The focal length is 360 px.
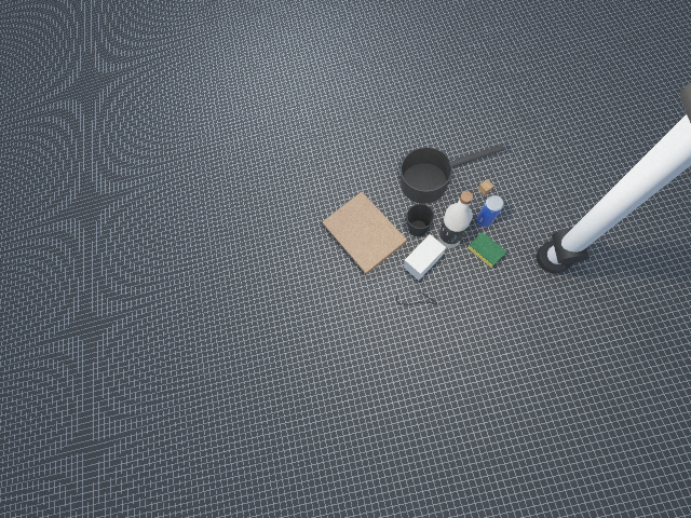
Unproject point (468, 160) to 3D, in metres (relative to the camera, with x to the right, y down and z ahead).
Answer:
(0.407, -0.328, 1.190)

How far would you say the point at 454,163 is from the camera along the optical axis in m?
1.20

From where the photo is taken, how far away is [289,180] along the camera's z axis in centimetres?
136.7

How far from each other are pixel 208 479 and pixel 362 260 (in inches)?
32.29

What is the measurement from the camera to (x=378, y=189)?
1310 millimetres

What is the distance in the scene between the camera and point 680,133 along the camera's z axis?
544 mm

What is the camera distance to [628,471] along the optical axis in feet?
3.16

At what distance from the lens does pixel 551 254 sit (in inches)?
43.40

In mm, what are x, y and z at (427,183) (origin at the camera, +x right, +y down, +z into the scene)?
(293, -270, 1289)

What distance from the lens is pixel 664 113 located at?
126.4 centimetres

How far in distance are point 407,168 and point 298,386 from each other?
0.84 metres

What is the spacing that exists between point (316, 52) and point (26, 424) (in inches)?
69.43

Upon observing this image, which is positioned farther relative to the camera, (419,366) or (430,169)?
(430,169)

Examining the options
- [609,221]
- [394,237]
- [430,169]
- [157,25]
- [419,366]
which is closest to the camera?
[609,221]

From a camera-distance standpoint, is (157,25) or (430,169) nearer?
(430,169)

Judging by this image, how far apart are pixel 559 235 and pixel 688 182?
55.8 centimetres

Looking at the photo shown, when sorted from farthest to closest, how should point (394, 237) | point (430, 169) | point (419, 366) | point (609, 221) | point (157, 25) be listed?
point (157, 25)
point (430, 169)
point (394, 237)
point (419, 366)
point (609, 221)

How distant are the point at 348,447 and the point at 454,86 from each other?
4.420ft

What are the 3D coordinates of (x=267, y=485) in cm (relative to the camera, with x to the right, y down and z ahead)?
(-23.1, 66.8, 105.9)

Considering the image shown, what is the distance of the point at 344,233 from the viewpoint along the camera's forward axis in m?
1.24

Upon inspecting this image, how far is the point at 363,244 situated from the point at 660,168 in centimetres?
78.3

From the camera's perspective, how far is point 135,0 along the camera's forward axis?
1793 millimetres
